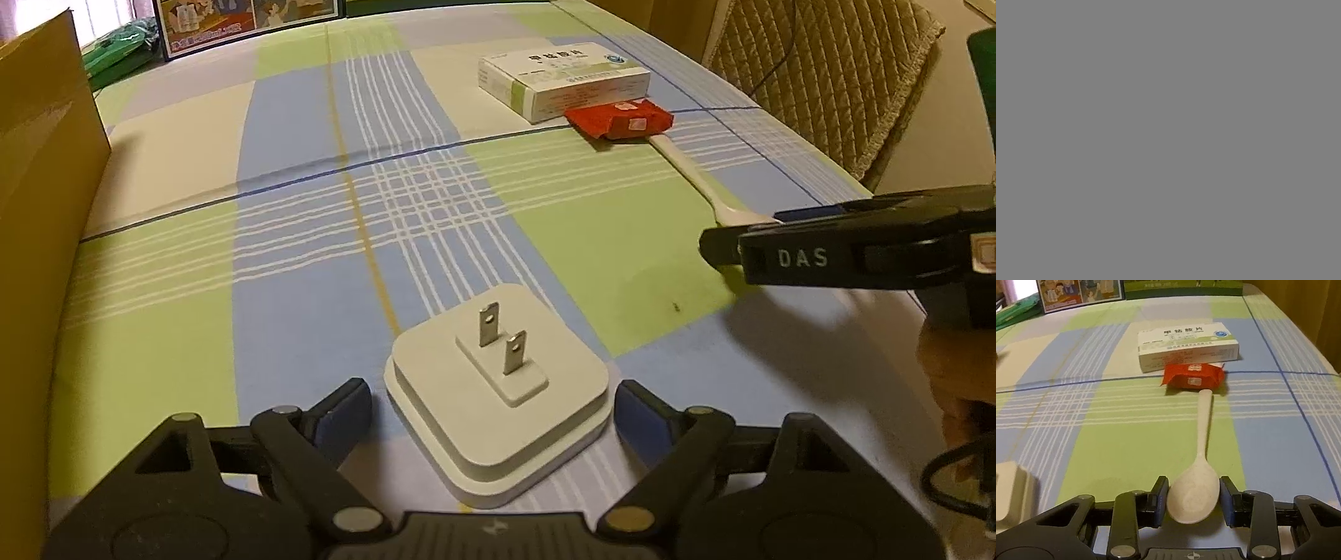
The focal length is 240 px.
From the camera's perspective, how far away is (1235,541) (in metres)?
0.141

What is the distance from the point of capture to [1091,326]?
421 mm

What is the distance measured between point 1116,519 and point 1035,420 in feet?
0.729

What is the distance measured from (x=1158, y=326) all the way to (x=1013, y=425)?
10.75 inches

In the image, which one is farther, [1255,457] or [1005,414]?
[1005,414]

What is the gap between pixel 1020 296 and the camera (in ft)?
4.151

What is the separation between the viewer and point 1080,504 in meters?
0.084

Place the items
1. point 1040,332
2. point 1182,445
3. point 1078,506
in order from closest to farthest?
point 1078,506 < point 1182,445 < point 1040,332

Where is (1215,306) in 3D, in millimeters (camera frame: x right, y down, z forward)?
(91, -231, 444)

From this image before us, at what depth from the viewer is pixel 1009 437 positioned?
0.234 m

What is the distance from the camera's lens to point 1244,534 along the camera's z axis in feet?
0.467

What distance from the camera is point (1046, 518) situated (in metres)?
0.070

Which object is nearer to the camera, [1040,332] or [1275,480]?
[1275,480]

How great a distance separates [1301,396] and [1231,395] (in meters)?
0.081

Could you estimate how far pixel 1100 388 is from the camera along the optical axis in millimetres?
278

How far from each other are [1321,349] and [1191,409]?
0.764 m

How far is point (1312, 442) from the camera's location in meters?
0.193

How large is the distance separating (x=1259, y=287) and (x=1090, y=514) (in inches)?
28.56

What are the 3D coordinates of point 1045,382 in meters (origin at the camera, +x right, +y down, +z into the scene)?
(-0.171, -0.051, 0.300)

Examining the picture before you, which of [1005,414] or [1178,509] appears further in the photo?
[1005,414]

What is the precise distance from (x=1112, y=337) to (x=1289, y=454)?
0.319 m

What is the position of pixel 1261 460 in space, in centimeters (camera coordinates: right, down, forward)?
(7.7, 3.4, 18.7)

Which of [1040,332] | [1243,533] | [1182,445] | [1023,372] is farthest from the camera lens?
[1040,332]
